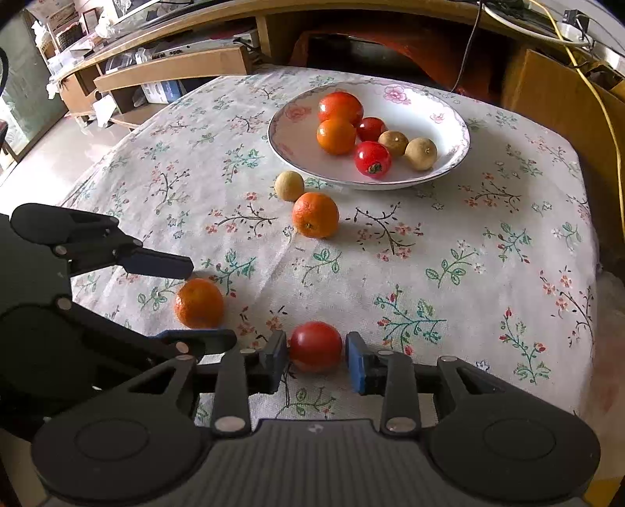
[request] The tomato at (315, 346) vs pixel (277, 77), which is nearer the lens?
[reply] tomato at (315, 346)
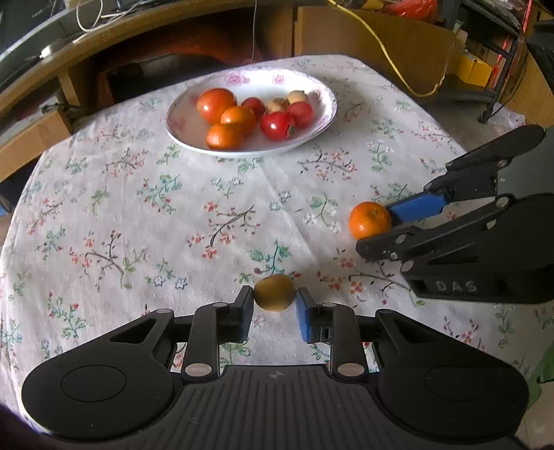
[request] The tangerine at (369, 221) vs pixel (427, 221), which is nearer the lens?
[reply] tangerine at (369, 221)
